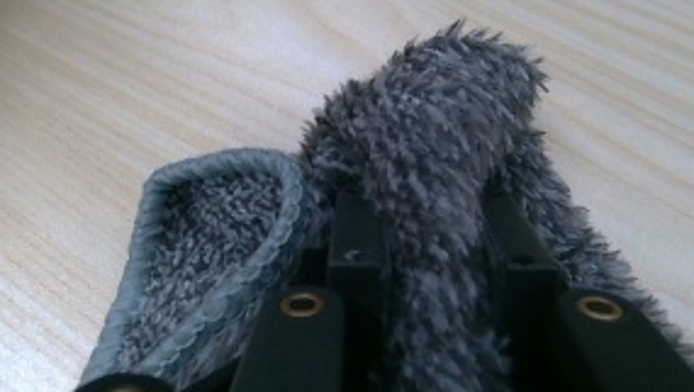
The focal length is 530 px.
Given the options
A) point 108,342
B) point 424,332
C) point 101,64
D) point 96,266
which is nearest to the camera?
point 424,332

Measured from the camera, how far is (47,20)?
0.481ft

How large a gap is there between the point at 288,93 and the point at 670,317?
101 millimetres

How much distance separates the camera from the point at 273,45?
0.465ft

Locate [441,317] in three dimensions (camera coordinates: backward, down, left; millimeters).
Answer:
(-73, 17, -13)

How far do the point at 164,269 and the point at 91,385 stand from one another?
3.4cm

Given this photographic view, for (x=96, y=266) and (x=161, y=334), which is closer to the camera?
(x=161, y=334)

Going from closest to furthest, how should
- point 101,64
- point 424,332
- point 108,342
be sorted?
point 424,332
point 108,342
point 101,64

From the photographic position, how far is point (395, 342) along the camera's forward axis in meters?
0.074

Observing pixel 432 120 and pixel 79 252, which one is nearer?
pixel 432 120

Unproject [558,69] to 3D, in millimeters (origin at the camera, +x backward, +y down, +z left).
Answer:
(-137, -34, -56)

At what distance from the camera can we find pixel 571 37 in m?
0.142

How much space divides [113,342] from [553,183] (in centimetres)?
8.2

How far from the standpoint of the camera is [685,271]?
112 mm

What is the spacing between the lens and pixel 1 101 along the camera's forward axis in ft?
0.443

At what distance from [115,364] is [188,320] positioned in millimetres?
13

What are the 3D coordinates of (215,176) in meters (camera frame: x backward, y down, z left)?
(-0.100, -0.004, 0.024)

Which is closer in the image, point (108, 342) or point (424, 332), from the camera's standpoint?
point (424, 332)

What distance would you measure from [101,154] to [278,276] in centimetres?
6.6

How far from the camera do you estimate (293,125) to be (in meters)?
0.130

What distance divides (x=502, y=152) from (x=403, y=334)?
0.121ft

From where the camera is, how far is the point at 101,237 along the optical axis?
0.119m

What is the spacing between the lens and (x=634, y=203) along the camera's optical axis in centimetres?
12.0
